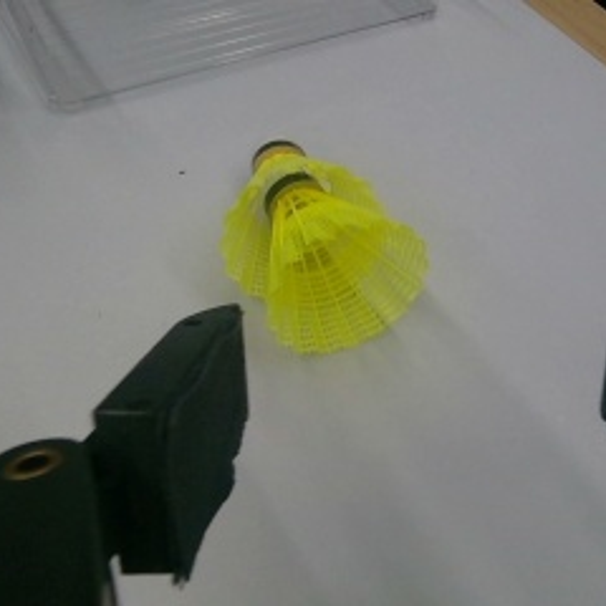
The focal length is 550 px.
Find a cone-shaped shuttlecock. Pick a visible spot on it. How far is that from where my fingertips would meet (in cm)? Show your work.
Where the fingertips would meet: pixel (421, 335), depth ≈ 11.2 cm
Cone-shaped shuttlecock: pixel (324, 258), depth ≈ 22.6 cm
Forward = object depth − fingertip depth = 22.6 − 11.2 = 11.4 cm
Right of the fingertips ≈ -3.1 cm
Down from the fingertips ≈ -2.5 cm
Total distance = √(forward² + right² + down²) = √(11.4² + (-3.1)² + (-2.5)²) = 12.1 cm
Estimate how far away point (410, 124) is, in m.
0.31
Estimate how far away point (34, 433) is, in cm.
19.0
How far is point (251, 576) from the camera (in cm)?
17.7
